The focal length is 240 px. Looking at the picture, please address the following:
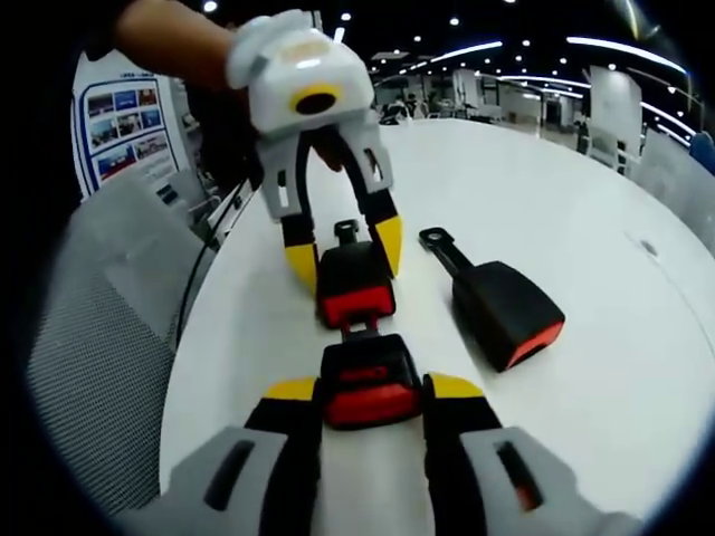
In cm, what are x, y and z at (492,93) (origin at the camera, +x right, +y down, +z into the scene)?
(309.4, -445.0, 386.5)

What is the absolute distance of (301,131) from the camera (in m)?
0.14

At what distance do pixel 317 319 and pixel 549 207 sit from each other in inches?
13.01

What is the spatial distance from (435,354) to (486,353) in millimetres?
33

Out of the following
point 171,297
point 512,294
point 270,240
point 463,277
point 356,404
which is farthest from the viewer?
point 270,240

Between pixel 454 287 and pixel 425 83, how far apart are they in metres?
6.45

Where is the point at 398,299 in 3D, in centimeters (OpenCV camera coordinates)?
(2.4, 1.8, 17.2)

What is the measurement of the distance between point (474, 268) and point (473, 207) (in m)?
0.15

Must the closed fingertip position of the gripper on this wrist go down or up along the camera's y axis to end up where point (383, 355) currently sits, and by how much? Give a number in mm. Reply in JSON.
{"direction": "up", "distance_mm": 20}

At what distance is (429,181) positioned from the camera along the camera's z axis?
34.7 centimetres

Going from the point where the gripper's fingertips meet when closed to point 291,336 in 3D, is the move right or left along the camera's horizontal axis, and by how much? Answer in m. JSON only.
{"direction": "left", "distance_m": 0.057}

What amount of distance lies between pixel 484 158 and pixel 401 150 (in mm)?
217

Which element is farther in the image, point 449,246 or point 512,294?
point 449,246

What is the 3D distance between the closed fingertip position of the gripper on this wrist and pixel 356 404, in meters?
0.03

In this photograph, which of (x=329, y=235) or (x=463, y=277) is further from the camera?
(x=329, y=235)

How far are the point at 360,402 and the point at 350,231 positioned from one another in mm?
173

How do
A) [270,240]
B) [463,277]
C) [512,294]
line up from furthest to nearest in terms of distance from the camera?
[270,240] → [463,277] → [512,294]

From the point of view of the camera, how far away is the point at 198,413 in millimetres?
112

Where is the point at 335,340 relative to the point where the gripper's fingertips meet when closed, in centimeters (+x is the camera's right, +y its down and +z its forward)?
(-2.4, -1.8, 2.7)

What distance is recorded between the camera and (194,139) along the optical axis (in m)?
1.51

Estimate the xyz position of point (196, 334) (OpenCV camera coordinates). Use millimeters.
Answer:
(-155, 55, 170)

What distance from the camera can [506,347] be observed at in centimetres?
10.2

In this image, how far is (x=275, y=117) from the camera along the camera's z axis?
0.335ft

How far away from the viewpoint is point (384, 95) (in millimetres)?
4778

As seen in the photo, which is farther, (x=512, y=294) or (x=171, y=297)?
(x=171, y=297)

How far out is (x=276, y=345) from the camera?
0.15 metres

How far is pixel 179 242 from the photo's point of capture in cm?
23.2
